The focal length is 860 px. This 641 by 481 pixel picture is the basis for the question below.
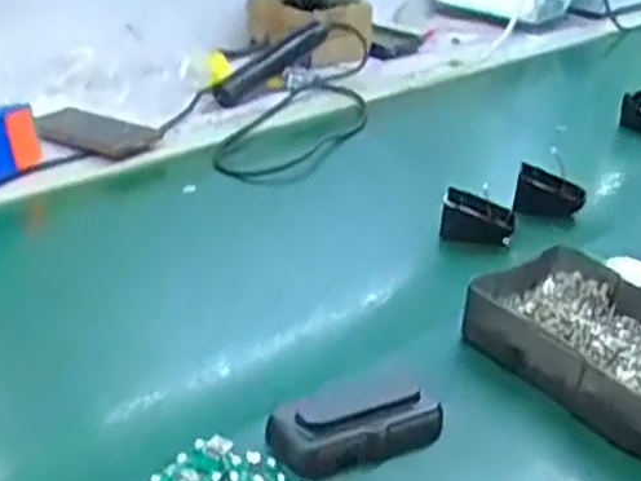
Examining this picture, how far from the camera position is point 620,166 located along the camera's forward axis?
119.5cm

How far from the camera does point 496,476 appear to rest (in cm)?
51.9

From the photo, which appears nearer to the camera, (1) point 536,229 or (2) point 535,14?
(1) point 536,229

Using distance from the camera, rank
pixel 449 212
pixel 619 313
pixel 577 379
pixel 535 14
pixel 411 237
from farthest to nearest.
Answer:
pixel 535 14, pixel 411 237, pixel 449 212, pixel 619 313, pixel 577 379

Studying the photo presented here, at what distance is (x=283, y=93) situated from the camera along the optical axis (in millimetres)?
1113

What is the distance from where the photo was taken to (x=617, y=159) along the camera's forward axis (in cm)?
118.1

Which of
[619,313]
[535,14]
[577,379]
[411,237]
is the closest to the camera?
[577,379]

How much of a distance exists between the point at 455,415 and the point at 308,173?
16.77 inches

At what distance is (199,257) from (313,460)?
0.53 meters

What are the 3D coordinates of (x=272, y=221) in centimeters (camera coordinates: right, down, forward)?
(-5.5, -2.1, 97.2)

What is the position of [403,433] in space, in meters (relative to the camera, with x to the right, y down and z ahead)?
(0.050, 0.117, 0.521)

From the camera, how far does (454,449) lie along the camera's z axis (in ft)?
1.74

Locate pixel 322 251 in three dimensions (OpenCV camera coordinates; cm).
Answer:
(0.2, 1.2, 97.6)

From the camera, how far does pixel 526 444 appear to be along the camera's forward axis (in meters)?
0.55

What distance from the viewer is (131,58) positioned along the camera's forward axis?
1091 millimetres

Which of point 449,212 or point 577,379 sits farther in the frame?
point 449,212

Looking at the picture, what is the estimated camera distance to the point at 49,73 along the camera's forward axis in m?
1.09

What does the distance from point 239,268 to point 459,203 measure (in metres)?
0.32

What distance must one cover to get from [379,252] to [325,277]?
81 millimetres

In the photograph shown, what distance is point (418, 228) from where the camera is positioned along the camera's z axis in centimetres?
93.5

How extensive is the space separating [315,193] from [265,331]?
0.648 feet

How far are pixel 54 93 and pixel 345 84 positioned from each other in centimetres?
37.9

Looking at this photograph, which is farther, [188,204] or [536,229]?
[188,204]
